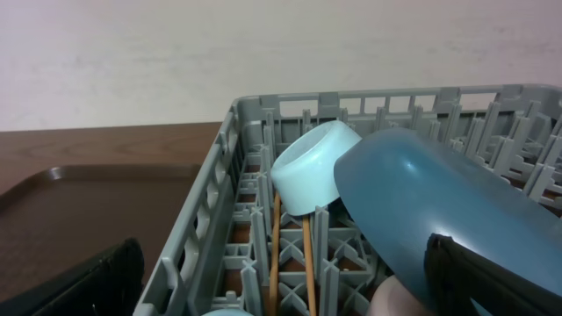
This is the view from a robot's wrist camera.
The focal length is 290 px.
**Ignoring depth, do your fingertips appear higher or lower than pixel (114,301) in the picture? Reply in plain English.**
The fingertips are higher in the picture.

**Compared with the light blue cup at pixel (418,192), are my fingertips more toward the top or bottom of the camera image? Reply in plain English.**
The fingertips are nearer the bottom of the camera image than the light blue cup at pixel (418,192).

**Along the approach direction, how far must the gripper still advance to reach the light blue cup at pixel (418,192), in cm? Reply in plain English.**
6.1 cm along the approach axis.

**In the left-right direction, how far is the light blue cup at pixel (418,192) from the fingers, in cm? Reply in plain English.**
From here, 7.6 cm right.

